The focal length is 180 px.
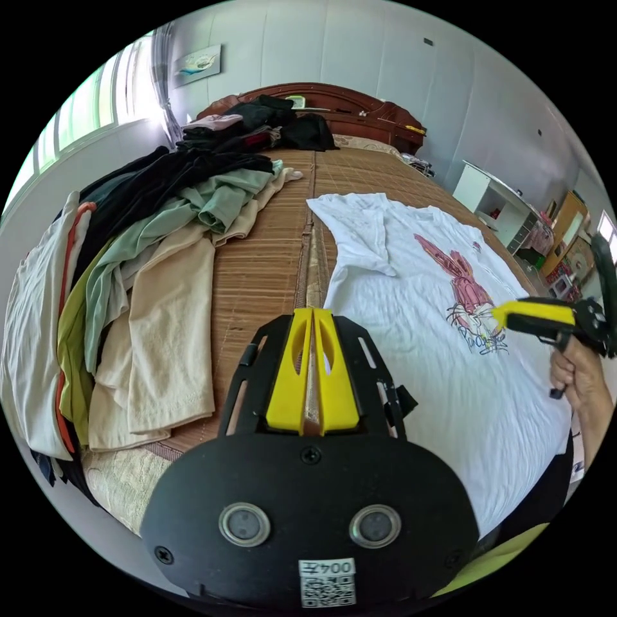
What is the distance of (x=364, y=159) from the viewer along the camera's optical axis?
1003mm

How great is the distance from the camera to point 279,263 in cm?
31.9

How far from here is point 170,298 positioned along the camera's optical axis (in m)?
0.24

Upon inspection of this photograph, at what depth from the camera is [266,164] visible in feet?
1.60

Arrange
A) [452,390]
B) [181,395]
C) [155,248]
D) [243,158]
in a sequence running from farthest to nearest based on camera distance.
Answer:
[243,158] → [155,248] → [452,390] → [181,395]

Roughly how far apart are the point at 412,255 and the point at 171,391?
1.607ft

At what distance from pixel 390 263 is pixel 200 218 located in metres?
0.39

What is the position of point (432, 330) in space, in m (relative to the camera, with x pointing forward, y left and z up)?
(0.254, -0.198, -0.023)

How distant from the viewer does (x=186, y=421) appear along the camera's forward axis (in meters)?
0.15

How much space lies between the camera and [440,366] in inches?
8.69

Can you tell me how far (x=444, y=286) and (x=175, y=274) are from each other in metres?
0.51

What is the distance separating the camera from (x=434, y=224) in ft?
1.52

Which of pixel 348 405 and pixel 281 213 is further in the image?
pixel 281 213

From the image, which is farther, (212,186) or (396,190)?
(396,190)

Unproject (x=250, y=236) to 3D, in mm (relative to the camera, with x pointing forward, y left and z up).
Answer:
(367, 131, 175)

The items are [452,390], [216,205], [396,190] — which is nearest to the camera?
[452,390]

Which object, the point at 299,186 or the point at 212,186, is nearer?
the point at 212,186

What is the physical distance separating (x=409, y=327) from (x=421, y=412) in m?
0.13

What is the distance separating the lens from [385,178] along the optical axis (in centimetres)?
73.4

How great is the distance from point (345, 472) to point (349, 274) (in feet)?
0.94

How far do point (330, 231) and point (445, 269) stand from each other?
28.1 cm

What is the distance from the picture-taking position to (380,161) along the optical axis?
1.04m

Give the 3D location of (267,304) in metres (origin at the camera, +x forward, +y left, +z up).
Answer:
(0.268, 0.064, 0.017)
